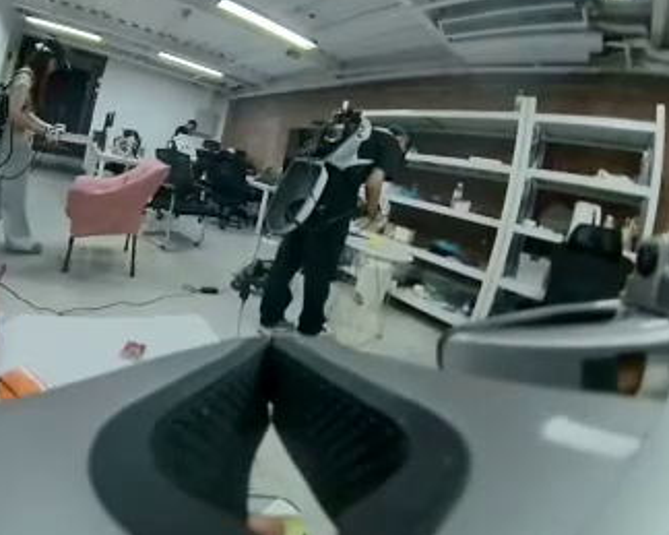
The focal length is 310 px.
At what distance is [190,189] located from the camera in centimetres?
299.2

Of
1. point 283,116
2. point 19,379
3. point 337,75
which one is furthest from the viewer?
point 283,116

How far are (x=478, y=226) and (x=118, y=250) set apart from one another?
3267 mm

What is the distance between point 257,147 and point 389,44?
3.111 metres

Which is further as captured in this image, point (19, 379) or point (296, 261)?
point (296, 261)

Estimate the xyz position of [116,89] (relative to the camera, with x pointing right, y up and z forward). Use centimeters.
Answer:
(-343.9, 271.9, 359.4)

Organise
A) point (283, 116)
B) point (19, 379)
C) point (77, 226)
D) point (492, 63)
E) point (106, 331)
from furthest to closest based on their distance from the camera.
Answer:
point (283, 116), point (492, 63), point (77, 226), point (106, 331), point (19, 379)

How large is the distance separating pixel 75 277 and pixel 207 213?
1533 mm

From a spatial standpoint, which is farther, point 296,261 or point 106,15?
point 106,15

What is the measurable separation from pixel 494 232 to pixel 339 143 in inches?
77.78

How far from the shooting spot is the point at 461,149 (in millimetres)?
3062

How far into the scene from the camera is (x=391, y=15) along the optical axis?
239.4 centimetres

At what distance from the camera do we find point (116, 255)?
218.5 cm

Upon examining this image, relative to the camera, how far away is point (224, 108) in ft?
15.816

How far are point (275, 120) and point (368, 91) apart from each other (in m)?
2.019

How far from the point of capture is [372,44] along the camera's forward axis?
3272mm

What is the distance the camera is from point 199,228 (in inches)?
150.14

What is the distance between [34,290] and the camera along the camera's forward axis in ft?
4.347

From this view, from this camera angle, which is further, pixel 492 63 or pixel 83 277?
pixel 492 63

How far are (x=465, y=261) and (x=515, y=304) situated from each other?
0.527 metres

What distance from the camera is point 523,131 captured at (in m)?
2.098

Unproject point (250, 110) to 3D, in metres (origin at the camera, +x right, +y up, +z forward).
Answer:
(-1.545, 2.990, 5.281)

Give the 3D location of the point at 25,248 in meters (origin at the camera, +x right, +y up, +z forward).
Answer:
(-2.150, -0.012, 1.568)
